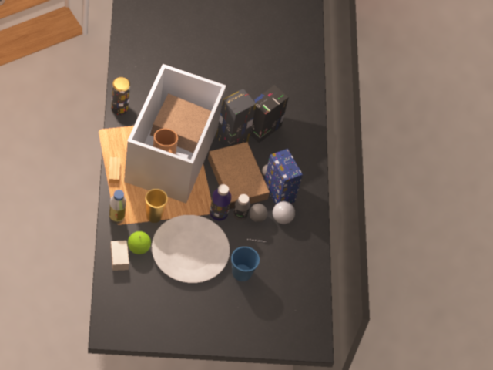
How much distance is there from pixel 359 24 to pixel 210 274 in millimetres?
2111

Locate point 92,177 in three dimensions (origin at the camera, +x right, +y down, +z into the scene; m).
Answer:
(-0.580, -0.028, 5.432)

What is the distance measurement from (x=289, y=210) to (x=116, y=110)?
63.1cm

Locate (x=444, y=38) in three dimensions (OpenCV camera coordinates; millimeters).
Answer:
(824, -612, 6004)

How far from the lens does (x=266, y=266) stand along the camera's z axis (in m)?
4.236

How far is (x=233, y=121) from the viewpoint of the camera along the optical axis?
4304 millimetres

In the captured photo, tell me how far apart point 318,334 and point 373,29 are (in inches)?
85.07

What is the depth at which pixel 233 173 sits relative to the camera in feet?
14.266

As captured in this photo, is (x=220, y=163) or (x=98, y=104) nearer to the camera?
(x=220, y=163)

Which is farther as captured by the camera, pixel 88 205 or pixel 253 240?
pixel 88 205

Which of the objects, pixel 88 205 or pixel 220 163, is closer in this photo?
pixel 220 163

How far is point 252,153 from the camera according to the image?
4.394 m

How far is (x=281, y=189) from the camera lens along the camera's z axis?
4.265 metres

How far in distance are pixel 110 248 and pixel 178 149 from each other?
0.408 m

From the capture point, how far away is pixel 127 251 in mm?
4165

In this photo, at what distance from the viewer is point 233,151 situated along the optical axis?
14.405 ft

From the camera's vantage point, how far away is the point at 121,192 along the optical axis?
163.81 inches
